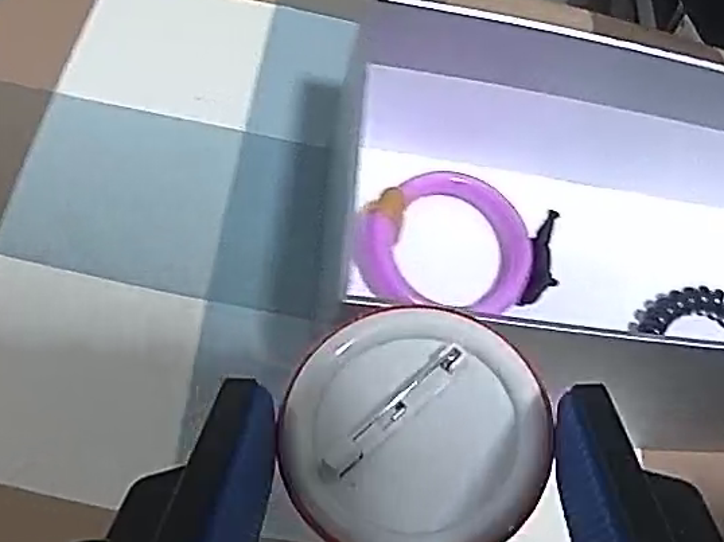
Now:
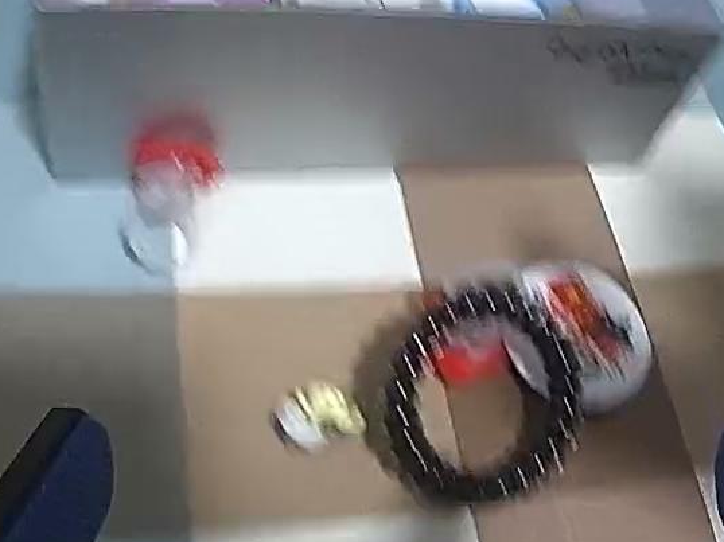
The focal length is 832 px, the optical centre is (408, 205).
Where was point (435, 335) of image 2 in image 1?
out of view
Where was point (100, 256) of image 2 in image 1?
hidden
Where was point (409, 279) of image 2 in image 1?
out of view
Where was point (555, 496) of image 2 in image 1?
out of view
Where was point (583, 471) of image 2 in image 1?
out of view
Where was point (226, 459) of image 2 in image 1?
out of view
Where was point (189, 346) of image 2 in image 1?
out of view
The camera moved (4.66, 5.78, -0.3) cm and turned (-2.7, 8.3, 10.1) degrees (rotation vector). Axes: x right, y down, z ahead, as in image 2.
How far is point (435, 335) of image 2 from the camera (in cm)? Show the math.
Same point in image 1: out of view, so can't triangulate
Estimated depth ≈ 18.7 cm
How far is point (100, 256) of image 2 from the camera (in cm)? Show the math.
Same point in image 1: hidden, so can't triangulate
Estimated depth ≈ 19.9 cm
